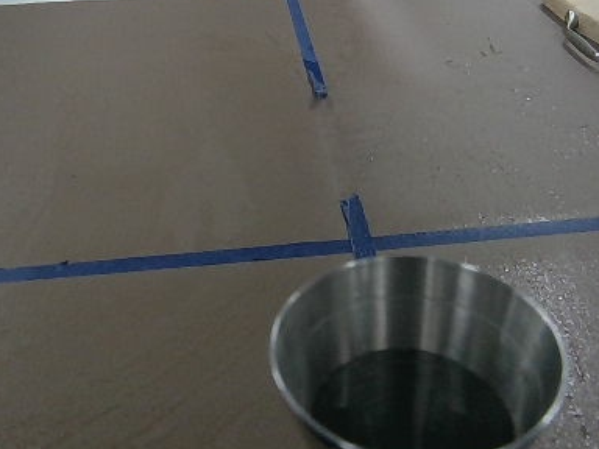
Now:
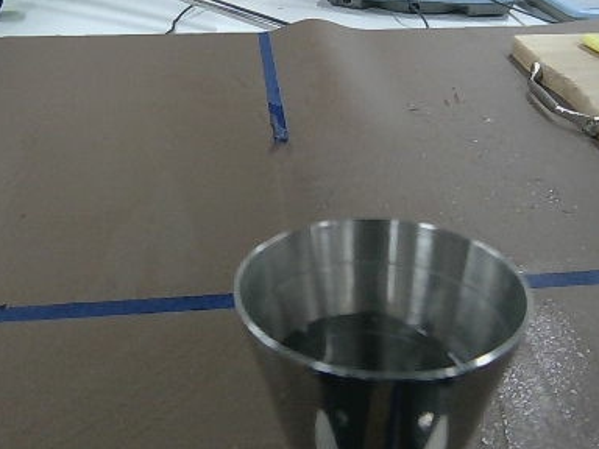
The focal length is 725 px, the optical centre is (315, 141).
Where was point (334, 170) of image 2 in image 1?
[378, 122]
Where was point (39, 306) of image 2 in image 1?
[102, 261]
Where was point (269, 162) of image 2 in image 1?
[311, 117]
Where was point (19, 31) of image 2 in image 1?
out of view
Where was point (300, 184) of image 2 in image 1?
[345, 137]
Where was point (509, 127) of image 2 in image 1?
[548, 75]
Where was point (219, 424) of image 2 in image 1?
hidden
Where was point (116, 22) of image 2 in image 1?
out of view
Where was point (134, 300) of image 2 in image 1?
[195, 252]
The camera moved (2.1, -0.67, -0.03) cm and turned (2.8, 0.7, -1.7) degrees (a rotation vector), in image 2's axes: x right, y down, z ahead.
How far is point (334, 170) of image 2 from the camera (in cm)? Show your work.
Same point in image 1: (378, 122)
Lens distortion: small
With the camera's turn undone = (378, 122) rotated by (-2.8, -0.7, 1.7) degrees = (369, 159)
Parallax in x = 369 - 334 = 35 px
Pixels from centre = 369 - 315 = 54 px
Depth = (focal length * move right - pixels from centre * move ahead) / parallax = (725 * 2.1 - 54 * (-0.03)) / 35 = (1522.5 - (-1.62)) / 35 = 1524.12 / 35 = 43.5 cm
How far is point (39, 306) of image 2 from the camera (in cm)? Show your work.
Same point in image 1: (102, 261)
Lens distortion: small
With the camera's turn undone = (102, 261) rotated by (-2.8, -0.7, 1.7) degrees = (86, 292)
Parallax in x = 86 - 39 = 47 px
Pixels from centre = 86 - 315 = -229 px
Depth = (focal length * move right - pixels from centre * move ahead) / parallax = (725 * 2.1 - (-229) * (-0.03)) / 47 = (1522.5 - 6.87) / 47 = 1515.63 / 47 = 32.2 cm
